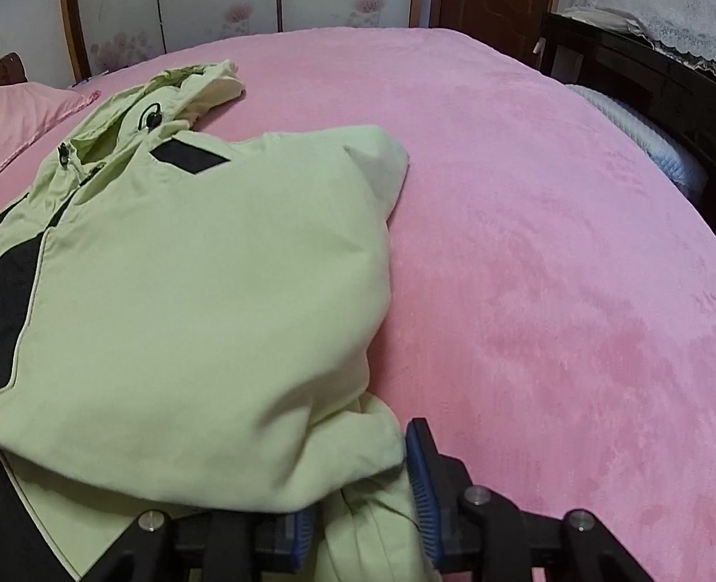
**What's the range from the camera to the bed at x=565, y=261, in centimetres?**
18.0 centimetres

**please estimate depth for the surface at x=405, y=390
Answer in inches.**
5.2 inches

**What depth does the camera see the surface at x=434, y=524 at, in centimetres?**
6.7 centimetres

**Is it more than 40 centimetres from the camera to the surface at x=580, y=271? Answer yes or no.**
no

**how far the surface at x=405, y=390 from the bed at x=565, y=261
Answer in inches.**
5.0 inches

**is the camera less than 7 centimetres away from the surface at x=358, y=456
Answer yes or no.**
no

